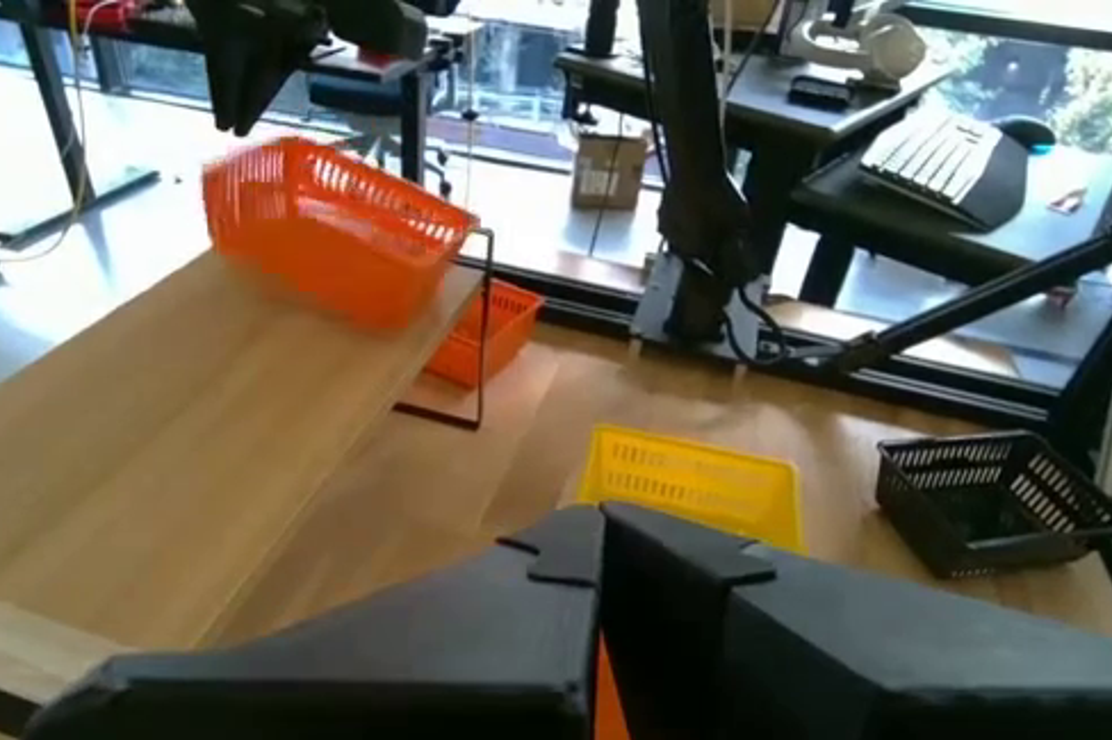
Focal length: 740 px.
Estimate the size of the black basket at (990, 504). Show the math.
Physical size ≈ 16.2 cm
Edges: (884, 512), (1104, 495)
Size in pixels = sqrt((1104 - 884)^2 + (512 - 495)^2) = 221 px
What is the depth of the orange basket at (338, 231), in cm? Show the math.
Physical size ≈ 17.7 cm
Edges: (204, 173), (438, 280)
Size in pixels = sqrt((438 - 204)^2 + (280 - 173)^2) = 257 px
Depth = focal length * physical size / size in pixels = 740 * 17.7 / 257 = 51.0 cm
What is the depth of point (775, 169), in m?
1.098
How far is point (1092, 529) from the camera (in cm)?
53.6
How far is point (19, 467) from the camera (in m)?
0.353
